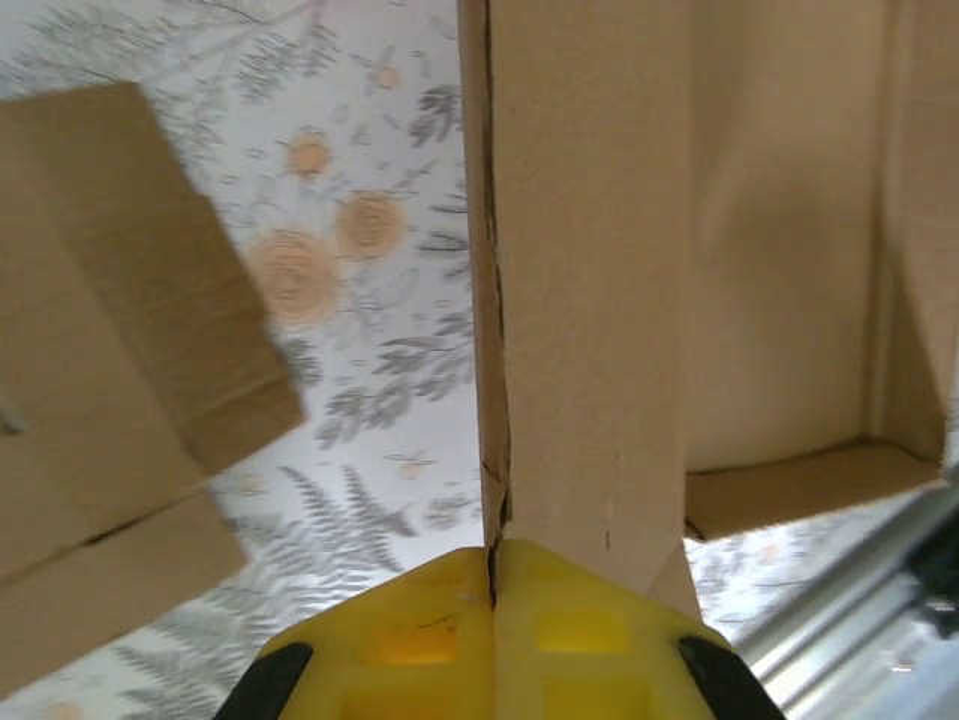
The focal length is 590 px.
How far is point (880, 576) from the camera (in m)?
0.39
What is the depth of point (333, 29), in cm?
24.6
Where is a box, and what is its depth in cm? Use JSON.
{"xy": [824, 278], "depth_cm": 29.3}
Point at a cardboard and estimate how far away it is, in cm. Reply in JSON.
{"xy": [144, 381], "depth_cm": 22.1}
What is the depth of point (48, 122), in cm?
20.7
